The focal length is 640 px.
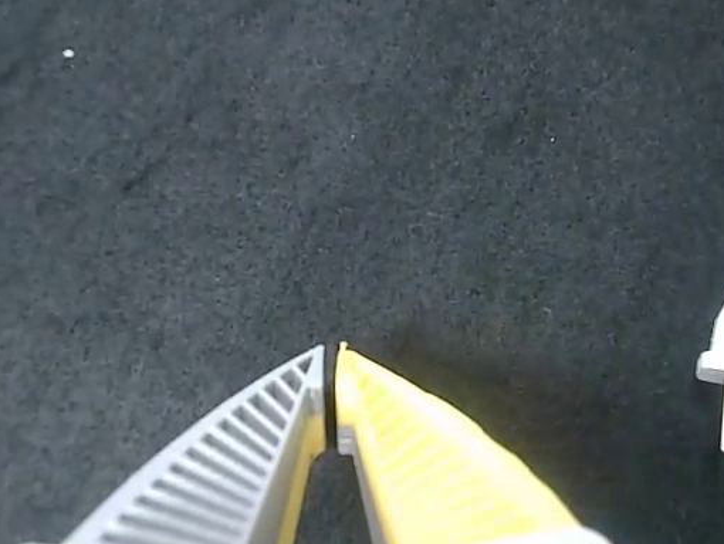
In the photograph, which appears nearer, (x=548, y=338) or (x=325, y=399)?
(x=325, y=399)

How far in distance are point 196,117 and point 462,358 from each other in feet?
0.265

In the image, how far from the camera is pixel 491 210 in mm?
143

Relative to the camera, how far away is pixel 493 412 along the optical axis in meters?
0.140

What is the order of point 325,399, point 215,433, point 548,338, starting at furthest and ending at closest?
point 548,338
point 325,399
point 215,433

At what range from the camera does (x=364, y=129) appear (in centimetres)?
14.6

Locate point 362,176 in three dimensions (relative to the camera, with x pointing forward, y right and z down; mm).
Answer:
(145, 0, -21)

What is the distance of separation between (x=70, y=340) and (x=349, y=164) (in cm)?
7.3

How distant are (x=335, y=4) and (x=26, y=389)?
0.111 m

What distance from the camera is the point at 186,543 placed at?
78 millimetres

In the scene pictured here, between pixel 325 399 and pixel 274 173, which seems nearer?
pixel 325 399

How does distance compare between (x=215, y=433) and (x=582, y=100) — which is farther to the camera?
(x=582, y=100)

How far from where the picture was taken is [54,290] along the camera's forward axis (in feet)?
0.475

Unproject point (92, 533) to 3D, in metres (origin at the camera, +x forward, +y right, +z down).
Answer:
(0.080, -0.033, 0.032)

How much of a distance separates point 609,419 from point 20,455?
0.417ft

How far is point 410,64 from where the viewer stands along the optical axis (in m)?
0.147

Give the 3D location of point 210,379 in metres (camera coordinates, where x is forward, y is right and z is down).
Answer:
(0.142, -0.033, 0.024)

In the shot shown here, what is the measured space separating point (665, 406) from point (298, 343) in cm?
7.9

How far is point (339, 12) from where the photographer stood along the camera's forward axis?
148 mm

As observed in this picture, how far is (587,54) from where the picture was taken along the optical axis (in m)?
0.146

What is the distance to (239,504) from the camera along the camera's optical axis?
85 millimetres

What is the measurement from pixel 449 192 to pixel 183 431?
0.257ft

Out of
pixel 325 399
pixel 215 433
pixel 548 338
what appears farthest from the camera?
pixel 548 338
